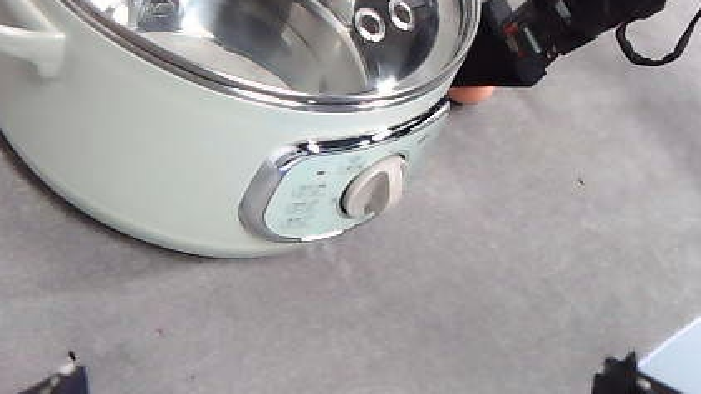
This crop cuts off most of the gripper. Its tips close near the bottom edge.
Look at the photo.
Query: With depth held fixed, what translation aligns the gripper with the pot at pixel x=223, y=42 (centimetres)?
Result: I'd say 7.9 centimeters left and 1.7 centimeters up.
Query: With depth held fixed, what translation aligns the gripper with the lid at pixel x=367, y=14 (centimetres)?
Result: I'd say 1.4 centimeters right and 3.8 centimeters up.
Query: Would the pot at pixel x=223, y=42 remain out ahead of the end effector after it moves 28 centimeters forward? Yes or no?
Result: yes
Query: Along the tool's pointing axis, how far past the tip is the lid at pixel x=367, y=14 (centimetres)?
Result: The lid at pixel x=367, y=14: 35.2 centimeters.
